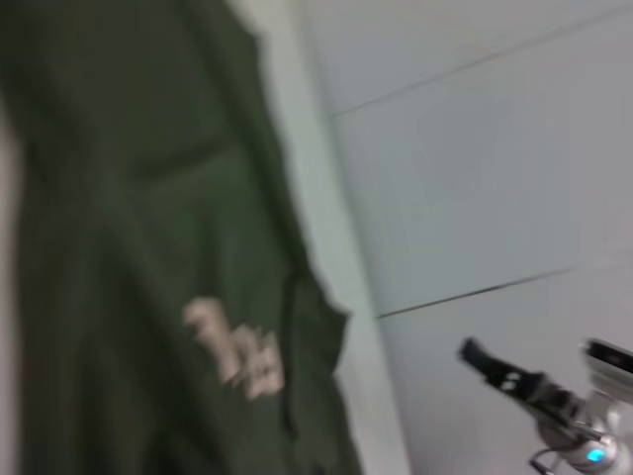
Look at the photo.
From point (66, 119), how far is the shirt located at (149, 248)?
82mm
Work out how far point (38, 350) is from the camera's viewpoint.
236mm
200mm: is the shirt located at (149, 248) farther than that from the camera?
Yes
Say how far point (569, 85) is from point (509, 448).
557mm
